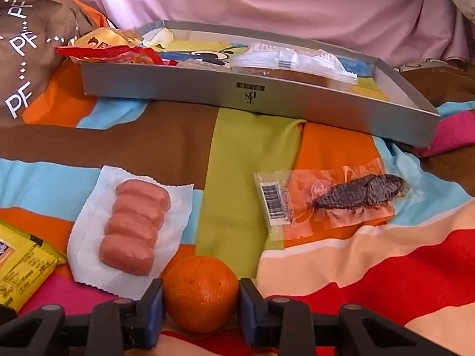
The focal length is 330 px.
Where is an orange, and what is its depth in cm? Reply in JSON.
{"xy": [201, 288], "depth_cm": 12.8}
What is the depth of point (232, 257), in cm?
19.4
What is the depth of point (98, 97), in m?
0.322
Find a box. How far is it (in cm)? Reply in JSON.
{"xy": [408, 119], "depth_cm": 24.0}
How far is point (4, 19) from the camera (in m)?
0.282
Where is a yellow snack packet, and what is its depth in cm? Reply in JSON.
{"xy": [1, 265], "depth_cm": 14.6}
